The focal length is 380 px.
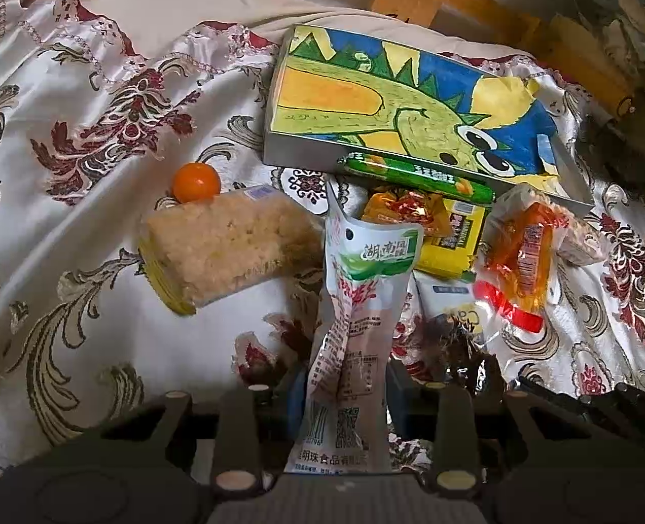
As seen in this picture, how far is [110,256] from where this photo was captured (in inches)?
7.60

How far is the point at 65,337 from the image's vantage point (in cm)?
15.1

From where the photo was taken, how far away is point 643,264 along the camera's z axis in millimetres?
331

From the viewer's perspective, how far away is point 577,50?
525 mm

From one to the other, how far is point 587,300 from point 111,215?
0.406 meters

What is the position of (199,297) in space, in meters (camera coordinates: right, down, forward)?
(-0.062, 0.017, 0.180)

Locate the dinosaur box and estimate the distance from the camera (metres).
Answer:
(410, 101), 0.415 metres

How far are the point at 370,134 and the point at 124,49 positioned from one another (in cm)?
29.5

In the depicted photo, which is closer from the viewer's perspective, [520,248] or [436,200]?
[520,248]

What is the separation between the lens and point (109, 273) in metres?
0.186

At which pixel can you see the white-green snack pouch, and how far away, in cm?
(369, 293), 16.3 cm

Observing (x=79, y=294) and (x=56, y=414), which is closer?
(x=56, y=414)

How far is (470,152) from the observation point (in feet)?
1.247

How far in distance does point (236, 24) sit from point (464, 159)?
0.990 feet

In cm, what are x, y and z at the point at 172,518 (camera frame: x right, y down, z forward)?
(-2.5, 4.1, 4.7)

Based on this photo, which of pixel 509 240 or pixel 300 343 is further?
pixel 509 240

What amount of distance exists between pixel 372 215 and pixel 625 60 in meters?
0.577

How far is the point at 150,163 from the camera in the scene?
0.221 m

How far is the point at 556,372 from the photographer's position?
232mm

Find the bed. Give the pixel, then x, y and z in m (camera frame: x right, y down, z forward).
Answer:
[65,283], at (-0.133, 0.009, 0.161)
